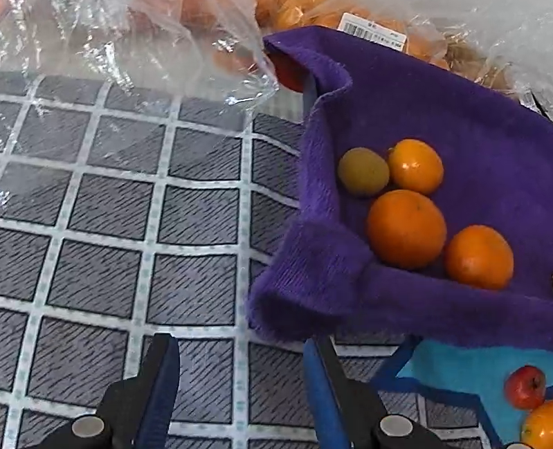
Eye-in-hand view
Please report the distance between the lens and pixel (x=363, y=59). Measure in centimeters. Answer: About 29.2 cm.
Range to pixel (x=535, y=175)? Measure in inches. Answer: About 12.6 in.
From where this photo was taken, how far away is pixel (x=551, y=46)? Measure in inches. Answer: About 14.3 in.
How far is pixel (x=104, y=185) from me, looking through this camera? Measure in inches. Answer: About 7.7 in.
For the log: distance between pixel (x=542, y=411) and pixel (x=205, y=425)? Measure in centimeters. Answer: About 16.3 cm.
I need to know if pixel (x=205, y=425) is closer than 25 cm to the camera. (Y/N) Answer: Y.
